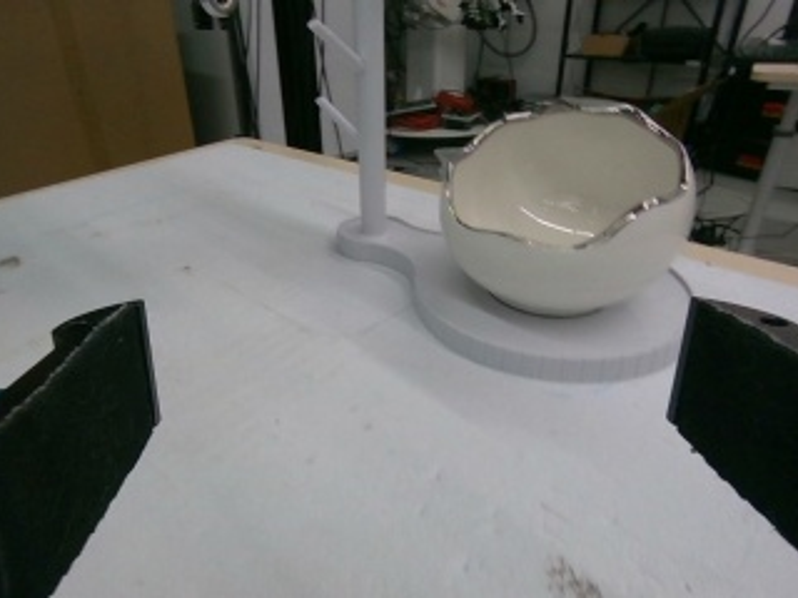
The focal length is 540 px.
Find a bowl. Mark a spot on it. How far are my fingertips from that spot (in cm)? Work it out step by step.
Where the fingertips would meet: pixel (395, 340), depth ~ 11.2 cm
Bowl: pixel (569, 210), depth ~ 34.7 cm
Forward = object depth - fingertip depth = 34.7 - 11.2 = 23.5 cm
Right of the fingertips ~ 13.1 cm
Down from the fingertips ~ -6.6 cm
Straight-line distance = sqrt(forward**2 + right**2 + down**2) = sqrt(23.5**2 + 13.1**2 + (-6.6)**2) = 27.7 cm
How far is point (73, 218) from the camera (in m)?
0.53
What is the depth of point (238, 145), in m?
0.75
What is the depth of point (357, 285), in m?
0.38
